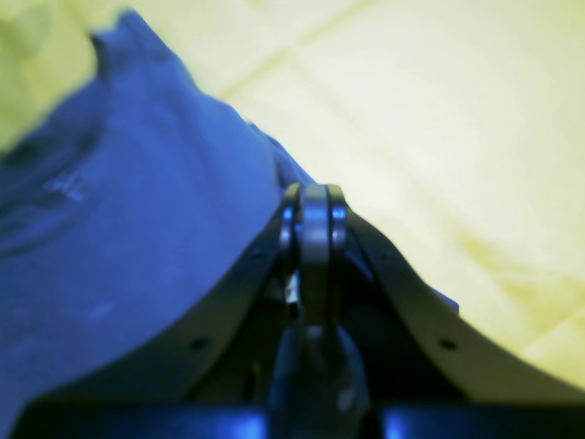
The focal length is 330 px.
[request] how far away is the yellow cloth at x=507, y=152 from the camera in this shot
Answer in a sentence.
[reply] The yellow cloth at x=507, y=152 has a depth from the camera of 0.196 meters.
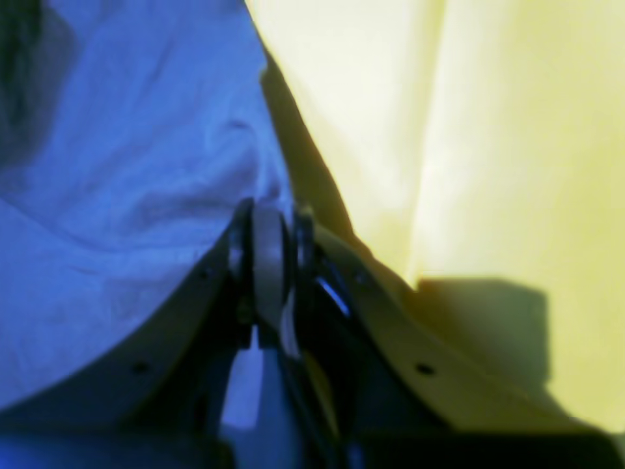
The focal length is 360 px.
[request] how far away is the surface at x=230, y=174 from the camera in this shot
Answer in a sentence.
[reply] The surface at x=230, y=174 has a depth from the camera of 0.150 meters.
